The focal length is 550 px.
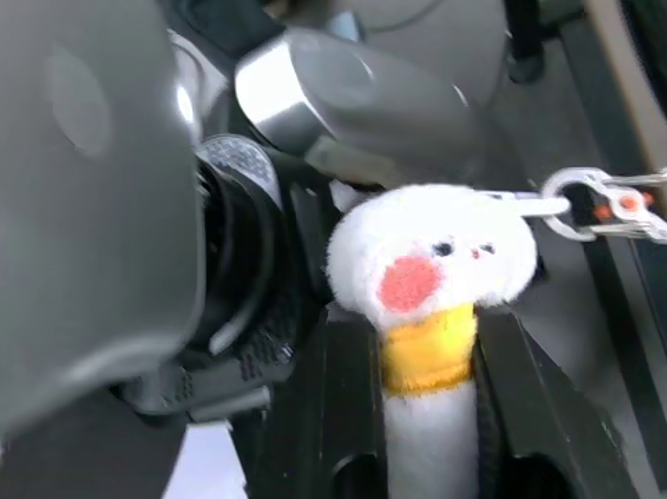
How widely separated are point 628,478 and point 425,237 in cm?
4.1

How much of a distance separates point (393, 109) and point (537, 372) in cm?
26.0

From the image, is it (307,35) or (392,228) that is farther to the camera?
(307,35)

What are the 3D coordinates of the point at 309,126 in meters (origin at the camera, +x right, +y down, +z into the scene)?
(-0.012, -0.063, 0.282)

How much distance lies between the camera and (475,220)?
0.281 feet

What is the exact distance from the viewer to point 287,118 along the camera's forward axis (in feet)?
0.923

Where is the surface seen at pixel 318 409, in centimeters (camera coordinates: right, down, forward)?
(-0.2, 2.0, 6.7)

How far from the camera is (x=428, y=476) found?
0.071 m

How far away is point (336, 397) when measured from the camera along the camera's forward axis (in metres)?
0.068

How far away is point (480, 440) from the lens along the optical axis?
0.232 feet

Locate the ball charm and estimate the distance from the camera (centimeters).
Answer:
[432, 271], 7.9 centimeters

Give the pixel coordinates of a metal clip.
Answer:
(626,205)

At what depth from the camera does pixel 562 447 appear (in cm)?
6.1

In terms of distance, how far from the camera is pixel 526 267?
0.299 ft

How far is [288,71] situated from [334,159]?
5.1 cm

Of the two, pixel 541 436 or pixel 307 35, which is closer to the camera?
pixel 541 436

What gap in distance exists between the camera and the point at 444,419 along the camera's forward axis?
7.2 centimetres

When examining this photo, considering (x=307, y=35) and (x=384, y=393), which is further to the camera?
(x=307, y=35)
